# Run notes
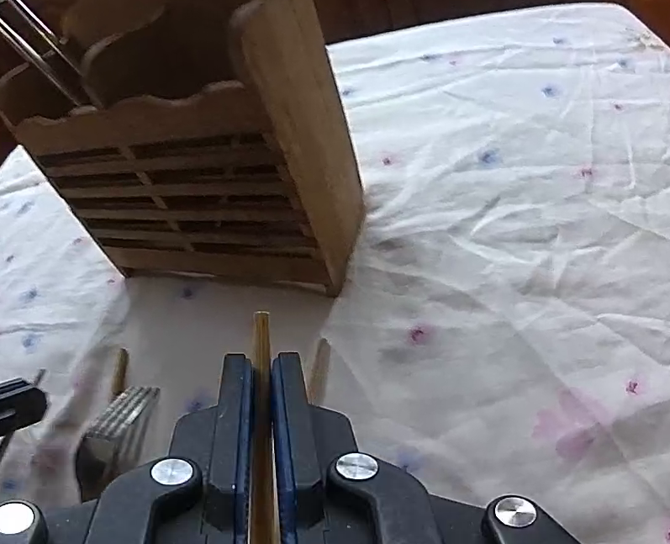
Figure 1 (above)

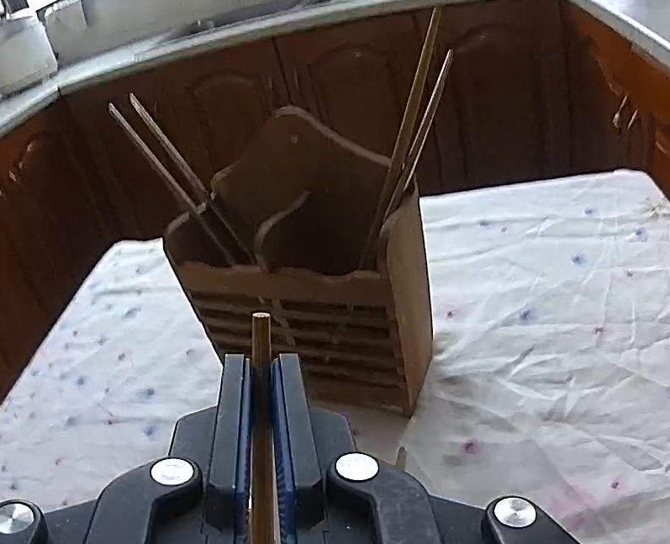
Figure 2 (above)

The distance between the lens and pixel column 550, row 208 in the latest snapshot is 46.7 cm.
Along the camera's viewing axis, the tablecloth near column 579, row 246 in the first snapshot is 22.6 cm out.
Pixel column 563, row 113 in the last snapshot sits 117.0 cm from the camera.
